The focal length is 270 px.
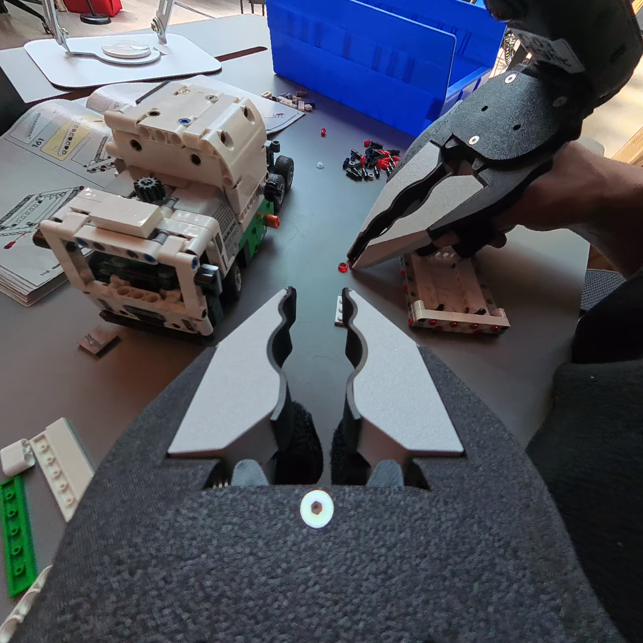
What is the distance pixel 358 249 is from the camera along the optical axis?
8.98 inches

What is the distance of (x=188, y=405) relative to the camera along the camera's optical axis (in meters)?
0.07

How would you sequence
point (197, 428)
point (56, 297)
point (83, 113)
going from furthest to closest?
1. point (83, 113)
2. point (56, 297)
3. point (197, 428)

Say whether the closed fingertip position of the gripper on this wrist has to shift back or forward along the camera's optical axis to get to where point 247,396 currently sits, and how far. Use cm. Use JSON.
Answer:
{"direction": "back", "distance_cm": 7.6}

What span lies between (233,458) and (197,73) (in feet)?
1.78

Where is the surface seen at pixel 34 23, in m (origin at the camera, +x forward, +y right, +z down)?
(2.238, -2.377, -2.474)

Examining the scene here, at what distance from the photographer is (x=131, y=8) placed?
2790mm

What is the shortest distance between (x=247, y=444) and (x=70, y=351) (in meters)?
0.17

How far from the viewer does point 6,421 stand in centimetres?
14.4

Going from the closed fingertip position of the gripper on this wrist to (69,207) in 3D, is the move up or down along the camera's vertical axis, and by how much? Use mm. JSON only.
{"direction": "up", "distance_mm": 40}

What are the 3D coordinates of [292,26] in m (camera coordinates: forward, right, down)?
(0.370, -0.040, -0.404)

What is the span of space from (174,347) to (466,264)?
0.24 m

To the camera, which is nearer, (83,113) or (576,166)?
(576,166)

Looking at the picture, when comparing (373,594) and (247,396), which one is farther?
(247,396)

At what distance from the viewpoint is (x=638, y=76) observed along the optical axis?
3.43m

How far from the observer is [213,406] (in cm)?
7.4

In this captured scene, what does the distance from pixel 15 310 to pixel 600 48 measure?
0.36 meters

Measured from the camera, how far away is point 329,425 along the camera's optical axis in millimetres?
162

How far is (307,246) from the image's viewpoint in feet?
0.79

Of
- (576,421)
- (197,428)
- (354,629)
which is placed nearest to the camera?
(354,629)

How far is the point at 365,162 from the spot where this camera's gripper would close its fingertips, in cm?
24.4

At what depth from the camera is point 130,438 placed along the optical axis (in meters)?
0.07

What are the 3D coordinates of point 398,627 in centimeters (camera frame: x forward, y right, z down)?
(3.8, 1.1, 4.3)

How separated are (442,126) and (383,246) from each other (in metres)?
0.10

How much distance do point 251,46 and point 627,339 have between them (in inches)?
26.72

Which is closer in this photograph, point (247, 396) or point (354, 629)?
point (354, 629)

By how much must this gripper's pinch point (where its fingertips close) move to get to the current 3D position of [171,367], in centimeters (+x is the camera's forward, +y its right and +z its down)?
(1.7, -9.4, 4.3)
